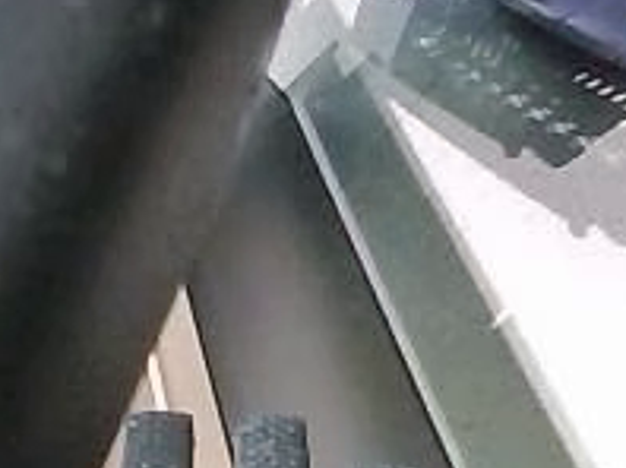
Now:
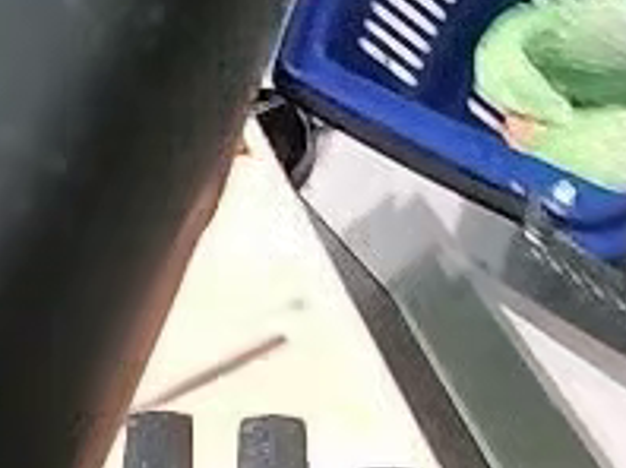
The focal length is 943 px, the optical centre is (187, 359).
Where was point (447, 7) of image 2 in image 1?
out of view
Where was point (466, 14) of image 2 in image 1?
out of view
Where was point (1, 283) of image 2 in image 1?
on the gripper
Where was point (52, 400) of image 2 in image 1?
on the gripper
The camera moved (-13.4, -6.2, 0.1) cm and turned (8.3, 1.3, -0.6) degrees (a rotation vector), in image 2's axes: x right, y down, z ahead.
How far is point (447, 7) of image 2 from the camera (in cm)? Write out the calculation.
Match in image 1: out of view, so can't triangulate
Depth ≈ 78.8 cm
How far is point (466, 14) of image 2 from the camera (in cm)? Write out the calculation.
Match in image 1: out of view, so can't triangulate
Depth ≈ 79.0 cm
